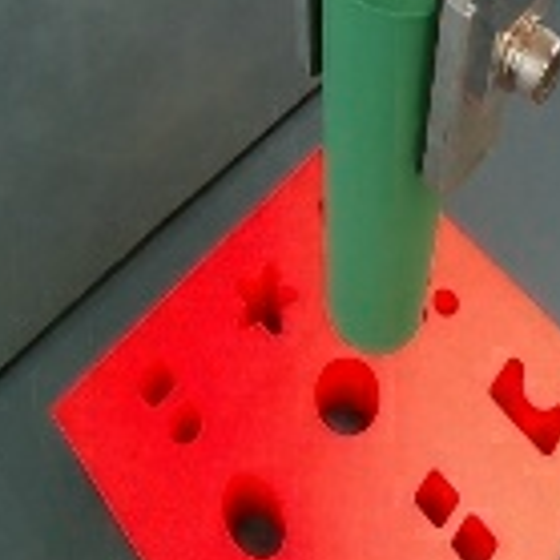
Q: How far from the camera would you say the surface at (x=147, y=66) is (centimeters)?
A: 43.5 centimeters
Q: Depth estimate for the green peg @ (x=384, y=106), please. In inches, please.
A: 5.0 inches
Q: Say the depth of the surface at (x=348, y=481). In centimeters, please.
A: 33.0 centimeters
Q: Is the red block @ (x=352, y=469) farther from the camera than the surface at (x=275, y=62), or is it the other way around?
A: the surface at (x=275, y=62)
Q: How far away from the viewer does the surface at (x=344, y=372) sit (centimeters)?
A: 36.6 centimeters
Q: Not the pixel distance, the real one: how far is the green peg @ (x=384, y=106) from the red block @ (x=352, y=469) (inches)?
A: 9.0 inches
